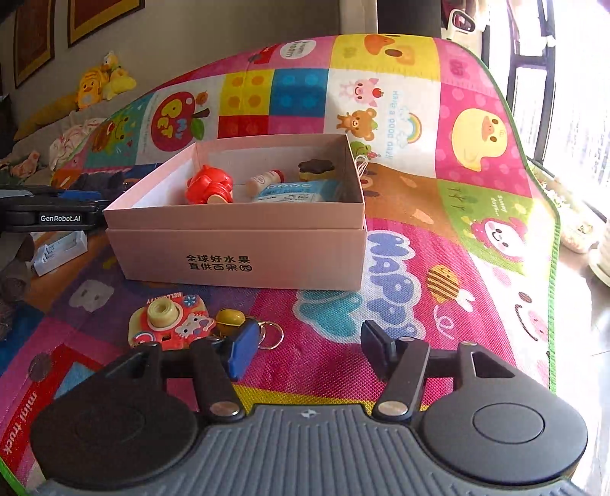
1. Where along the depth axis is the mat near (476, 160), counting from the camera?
That's 42.8 cm.
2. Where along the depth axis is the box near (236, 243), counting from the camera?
That's 18.3 cm.
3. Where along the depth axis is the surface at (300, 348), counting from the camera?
That's 16.2 cm.
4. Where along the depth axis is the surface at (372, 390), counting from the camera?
That's 13.5 cm.
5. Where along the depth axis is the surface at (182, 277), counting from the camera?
That's 20.5 cm.
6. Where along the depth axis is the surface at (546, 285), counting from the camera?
That's 26.7 cm.
